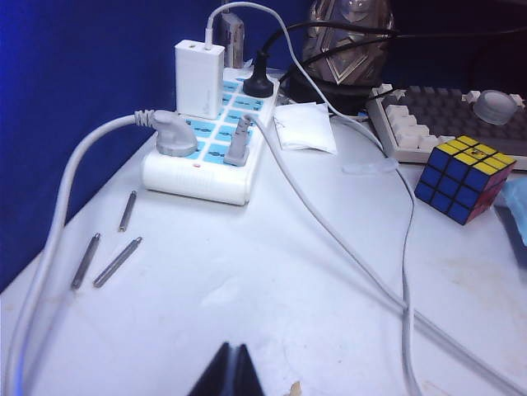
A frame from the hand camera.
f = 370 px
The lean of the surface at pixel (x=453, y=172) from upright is 4°.
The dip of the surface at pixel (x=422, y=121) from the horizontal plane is 7°.
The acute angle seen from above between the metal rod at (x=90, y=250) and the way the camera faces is 7°.
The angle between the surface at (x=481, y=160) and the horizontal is 2°.
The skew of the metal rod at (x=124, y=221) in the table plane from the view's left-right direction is 86°.
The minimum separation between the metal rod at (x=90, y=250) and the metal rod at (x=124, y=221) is 1.5 centimetres.
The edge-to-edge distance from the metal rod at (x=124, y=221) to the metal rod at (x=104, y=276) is 1.6 centimetres.
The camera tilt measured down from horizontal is 37°.
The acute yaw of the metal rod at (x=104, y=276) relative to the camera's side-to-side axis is 70°.
